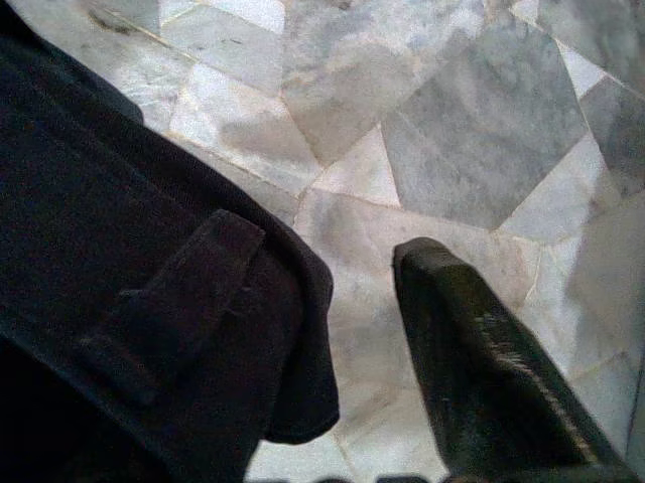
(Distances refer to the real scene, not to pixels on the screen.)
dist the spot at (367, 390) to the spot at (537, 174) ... 53.8 cm
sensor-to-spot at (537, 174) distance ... 81.2 cm
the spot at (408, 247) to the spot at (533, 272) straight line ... 78.1 cm
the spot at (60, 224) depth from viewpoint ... 7.9 cm
